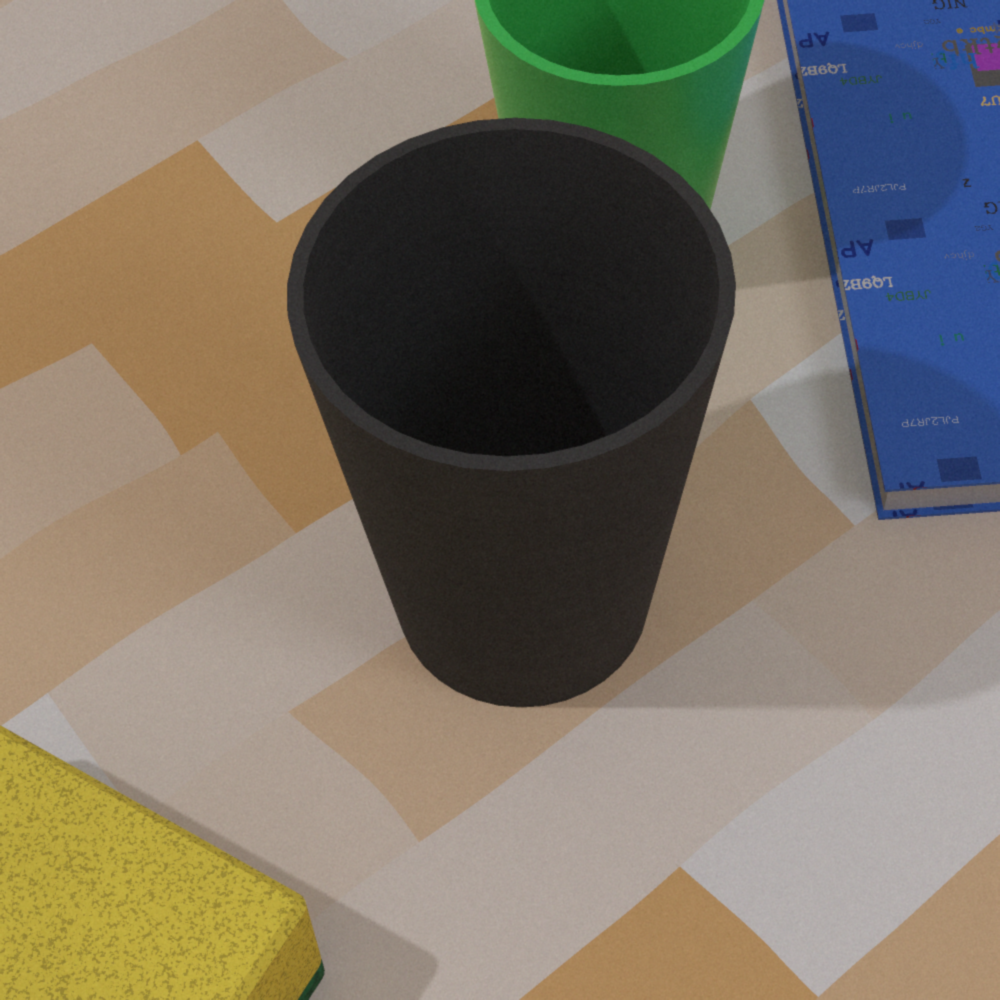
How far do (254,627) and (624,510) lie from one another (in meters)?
0.121

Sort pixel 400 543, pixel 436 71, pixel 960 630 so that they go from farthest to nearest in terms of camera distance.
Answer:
pixel 436 71 → pixel 960 630 → pixel 400 543

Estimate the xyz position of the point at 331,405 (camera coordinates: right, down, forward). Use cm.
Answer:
(-3.0, -1.7, 36.9)

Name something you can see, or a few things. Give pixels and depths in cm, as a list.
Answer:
- cup (514, 354): 45.0 cm

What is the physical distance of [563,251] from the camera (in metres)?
0.425

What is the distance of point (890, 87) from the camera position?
0.540 m

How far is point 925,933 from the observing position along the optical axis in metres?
0.429

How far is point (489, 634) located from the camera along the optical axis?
0.425 metres

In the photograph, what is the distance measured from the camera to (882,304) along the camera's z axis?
19.76 inches

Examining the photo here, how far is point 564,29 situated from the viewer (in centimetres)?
50.3

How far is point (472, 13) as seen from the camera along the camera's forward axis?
578 millimetres

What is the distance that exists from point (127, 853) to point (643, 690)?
12.2 centimetres

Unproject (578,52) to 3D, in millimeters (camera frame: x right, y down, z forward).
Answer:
(19, -110, 510)

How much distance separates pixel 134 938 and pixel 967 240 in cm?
26.4

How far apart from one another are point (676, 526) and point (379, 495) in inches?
4.58

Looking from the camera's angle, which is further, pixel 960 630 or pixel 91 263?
pixel 91 263

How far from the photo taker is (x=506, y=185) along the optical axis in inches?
16.25

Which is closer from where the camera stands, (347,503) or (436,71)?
(347,503)
